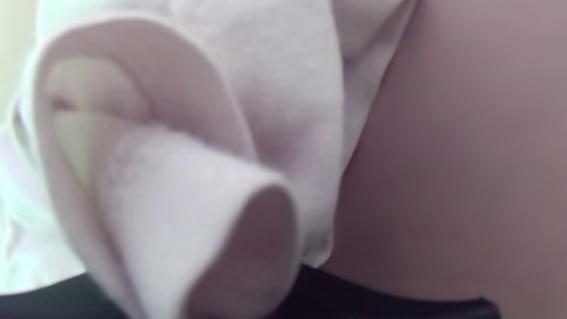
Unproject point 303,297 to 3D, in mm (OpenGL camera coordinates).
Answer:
(4, -21, -58)

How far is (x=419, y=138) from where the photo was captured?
0.084m

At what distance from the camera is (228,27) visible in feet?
0.270

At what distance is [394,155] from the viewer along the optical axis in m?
0.089

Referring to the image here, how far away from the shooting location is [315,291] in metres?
0.061

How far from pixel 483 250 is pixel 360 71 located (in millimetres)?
50

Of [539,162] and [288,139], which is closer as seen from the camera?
[539,162]

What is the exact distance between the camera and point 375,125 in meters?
0.091

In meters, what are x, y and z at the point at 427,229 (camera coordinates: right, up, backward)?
(0.033, -0.016, -0.085)

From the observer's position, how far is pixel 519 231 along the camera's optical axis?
7.1 cm

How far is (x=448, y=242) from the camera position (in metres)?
0.082

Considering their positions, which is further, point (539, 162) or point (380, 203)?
point (380, 203)

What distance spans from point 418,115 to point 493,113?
18 millimetres

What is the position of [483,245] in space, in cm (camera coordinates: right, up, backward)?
(4.4, -1.9, -7.6)

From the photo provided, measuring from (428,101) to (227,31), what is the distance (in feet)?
0.154

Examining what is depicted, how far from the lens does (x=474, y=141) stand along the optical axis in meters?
0.076

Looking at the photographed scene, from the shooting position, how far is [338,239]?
10.0cm

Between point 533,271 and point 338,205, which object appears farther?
point 338,205

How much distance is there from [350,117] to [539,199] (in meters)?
0.049

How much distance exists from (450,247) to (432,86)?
0.117ft
